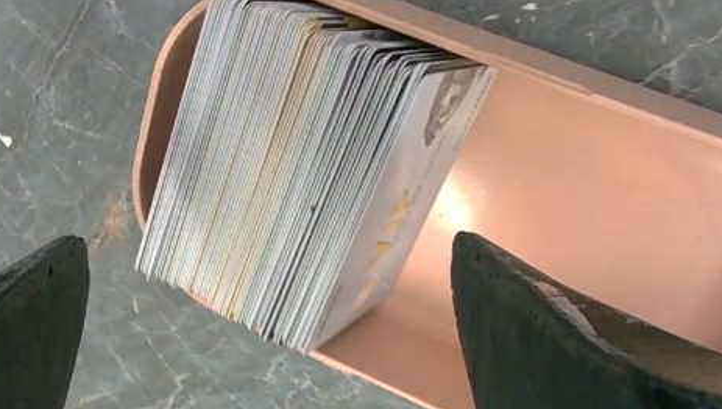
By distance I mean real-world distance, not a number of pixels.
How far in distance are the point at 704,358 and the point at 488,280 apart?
0.041 metres

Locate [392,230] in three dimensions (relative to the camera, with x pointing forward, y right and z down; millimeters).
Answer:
(193, 8, 7)

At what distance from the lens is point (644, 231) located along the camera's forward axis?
0.207 m

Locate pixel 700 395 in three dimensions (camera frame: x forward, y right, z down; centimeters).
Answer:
(6.7, 3.1, 1.7)

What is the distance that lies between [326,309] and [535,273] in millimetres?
76

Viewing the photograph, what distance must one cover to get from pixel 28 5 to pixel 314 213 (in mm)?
147

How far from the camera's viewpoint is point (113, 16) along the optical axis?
0.225 metres

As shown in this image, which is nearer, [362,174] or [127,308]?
[362,174]

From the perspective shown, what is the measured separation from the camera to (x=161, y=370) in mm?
278

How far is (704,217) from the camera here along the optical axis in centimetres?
20.3

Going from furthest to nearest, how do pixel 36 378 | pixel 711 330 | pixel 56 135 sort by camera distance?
pixel 56 135 > pixel 711 330 > pixel 36 378

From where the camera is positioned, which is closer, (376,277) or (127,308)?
(376,277)

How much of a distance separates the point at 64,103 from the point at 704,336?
0.752 ft

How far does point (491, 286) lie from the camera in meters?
0.122

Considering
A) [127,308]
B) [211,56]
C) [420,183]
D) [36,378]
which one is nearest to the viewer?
[36,378]

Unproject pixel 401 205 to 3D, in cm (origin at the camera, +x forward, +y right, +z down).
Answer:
(18.8, 1.0, 0.0)

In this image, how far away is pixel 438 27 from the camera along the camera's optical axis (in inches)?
6.82

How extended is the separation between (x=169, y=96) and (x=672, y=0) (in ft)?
0.454

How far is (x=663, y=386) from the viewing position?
73 mm

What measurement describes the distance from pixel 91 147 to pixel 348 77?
0.447 feet

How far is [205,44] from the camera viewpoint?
0.160m

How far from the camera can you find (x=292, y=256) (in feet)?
0.575

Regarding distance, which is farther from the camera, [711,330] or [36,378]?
[711,330]
